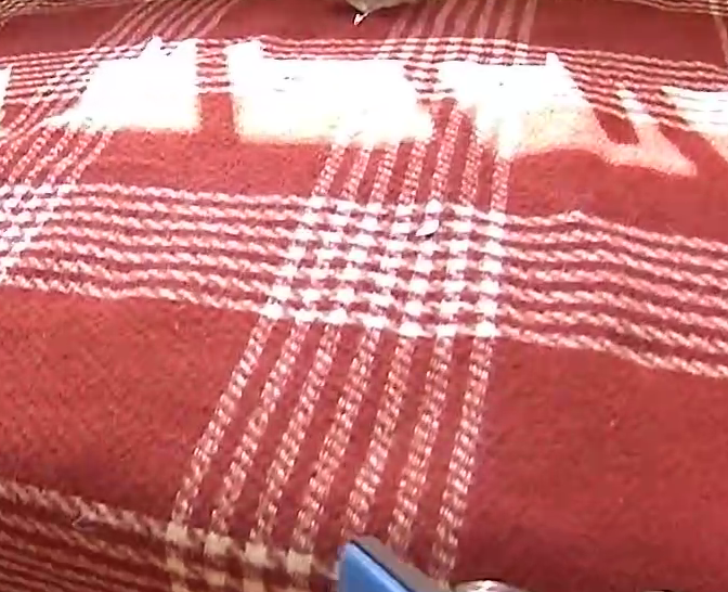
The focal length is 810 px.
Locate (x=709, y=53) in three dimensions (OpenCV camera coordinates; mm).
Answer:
(208, -140, 430)

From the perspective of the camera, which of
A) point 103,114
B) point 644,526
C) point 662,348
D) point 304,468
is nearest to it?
point 644,526

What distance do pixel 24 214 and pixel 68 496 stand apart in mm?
175

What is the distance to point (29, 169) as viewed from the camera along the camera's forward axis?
393mm

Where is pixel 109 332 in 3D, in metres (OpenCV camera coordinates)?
(-0.094, 0.013, 0.291)

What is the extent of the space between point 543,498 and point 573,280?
0.316 feet

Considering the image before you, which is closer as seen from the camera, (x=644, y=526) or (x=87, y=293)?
(x=644, y=526)

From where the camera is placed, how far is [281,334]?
0.285m

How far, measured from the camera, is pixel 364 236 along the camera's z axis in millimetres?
325

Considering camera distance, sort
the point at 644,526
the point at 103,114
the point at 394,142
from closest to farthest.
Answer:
the point at 644,526 → the point at 394,142 → the point at 103,114

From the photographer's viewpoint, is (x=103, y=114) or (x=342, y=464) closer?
(x=342, y=464)

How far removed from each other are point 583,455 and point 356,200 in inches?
6.22

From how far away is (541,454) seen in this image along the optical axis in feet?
0.769

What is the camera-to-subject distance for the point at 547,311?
282 mm

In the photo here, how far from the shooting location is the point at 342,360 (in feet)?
0.896

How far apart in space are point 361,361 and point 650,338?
4.00 inches

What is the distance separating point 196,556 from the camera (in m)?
0.228

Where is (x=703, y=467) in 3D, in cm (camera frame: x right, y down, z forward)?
(10.5, 4.8, 22.6)

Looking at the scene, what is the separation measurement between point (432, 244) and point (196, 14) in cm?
31.2

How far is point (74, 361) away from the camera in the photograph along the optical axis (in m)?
0.280

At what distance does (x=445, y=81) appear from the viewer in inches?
16.37

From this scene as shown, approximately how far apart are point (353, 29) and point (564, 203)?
0.705 ft
